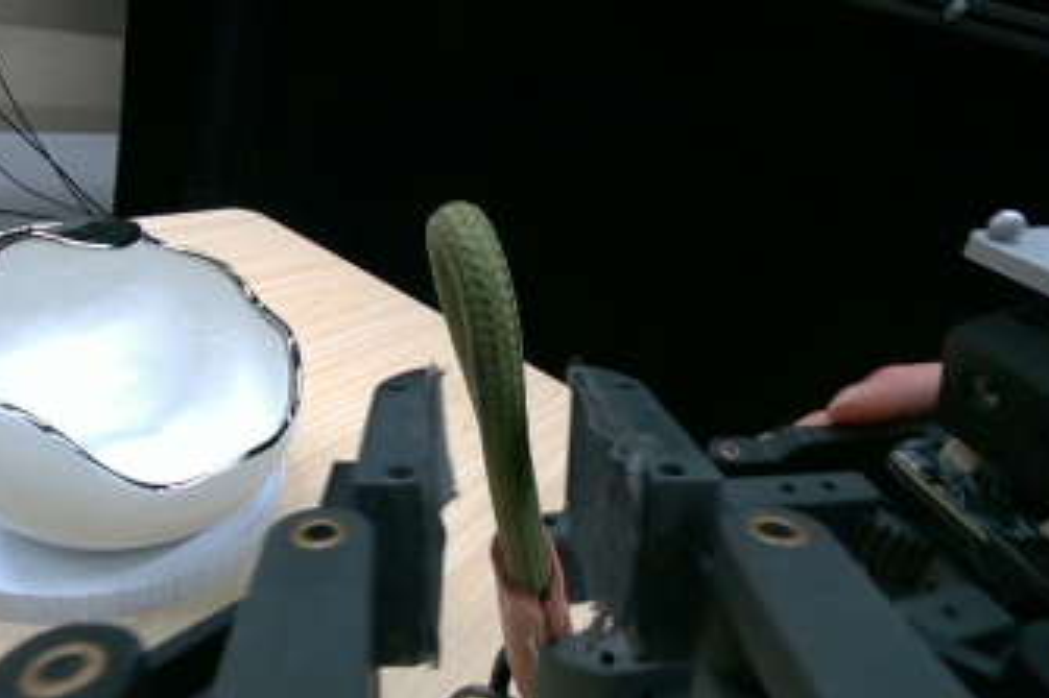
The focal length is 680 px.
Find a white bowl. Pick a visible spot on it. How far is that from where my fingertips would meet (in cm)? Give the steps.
Where the fingertips would meet: pixel (508, 421), depth ≈ 11.4 cm
White bowl: pixel (108, 370), depth ≈ 30.3 cm
Ahead = object depth - fingertip depth = 30.3 - 11.4 = 18.9 cm
Right of the fingertips ≈ -16.3 cm
Down from the fingertips ≈ -1.0 cm
Total distance = √(ahead² + right² + down²) = √(18.9² + (-16.3)² + (-1.0)²) = 25.0 cm
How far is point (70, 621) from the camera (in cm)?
24.7
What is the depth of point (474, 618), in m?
0.308
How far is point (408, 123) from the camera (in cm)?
116.2
